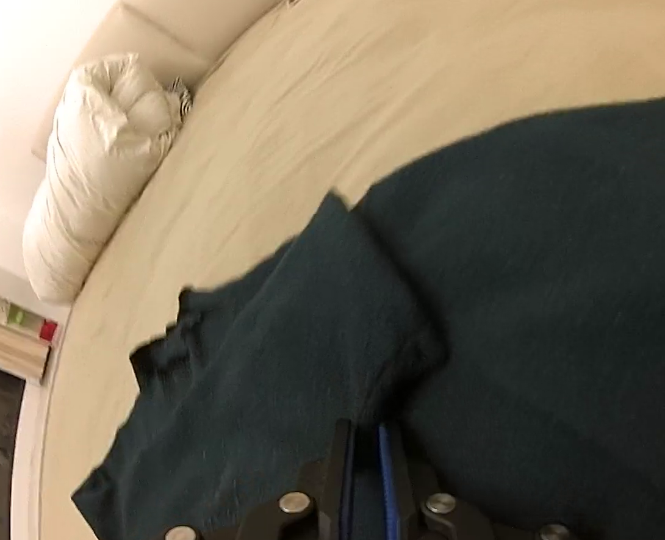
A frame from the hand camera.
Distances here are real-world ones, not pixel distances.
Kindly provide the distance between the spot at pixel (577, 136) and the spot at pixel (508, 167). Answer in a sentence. The actual distance between the spot at pixel (577, 136) and the spot at pixel (508, 167) is close to 1.2 inches.
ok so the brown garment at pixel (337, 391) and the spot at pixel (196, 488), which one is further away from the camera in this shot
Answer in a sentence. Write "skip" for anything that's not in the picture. skip
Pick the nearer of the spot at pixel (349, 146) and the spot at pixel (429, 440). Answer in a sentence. Looking at the spot at pixel (349, 146) and the spot at pixel (429, 440), what sits nearer the lens is the spot at pixel (429, 440).
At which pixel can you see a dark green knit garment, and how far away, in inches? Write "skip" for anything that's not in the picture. (607, 307), 3.0 inches
